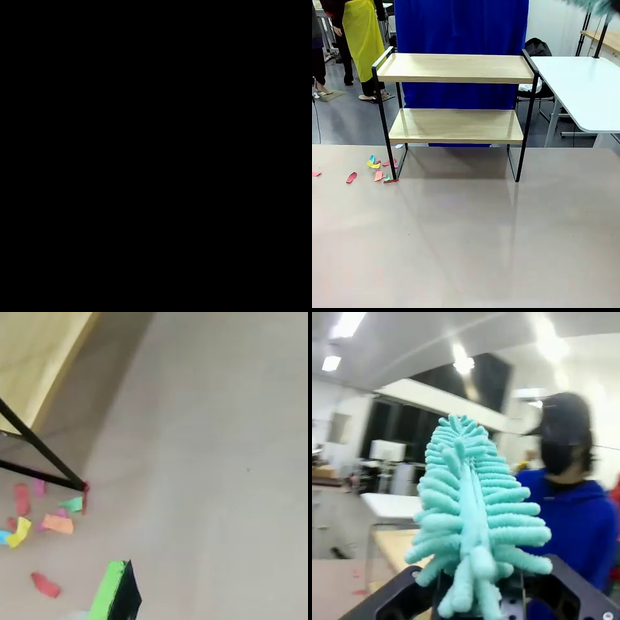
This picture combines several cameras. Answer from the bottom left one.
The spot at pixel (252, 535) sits forty-six centimetres from the camera.
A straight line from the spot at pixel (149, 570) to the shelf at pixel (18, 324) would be thirty-six centimetres long.
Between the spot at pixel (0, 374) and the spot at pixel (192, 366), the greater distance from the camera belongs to the spot at pixel (192, 366).
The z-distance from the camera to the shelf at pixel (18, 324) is forty-eight centimetres.
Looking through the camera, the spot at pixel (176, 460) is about fifty-three centimetres away.
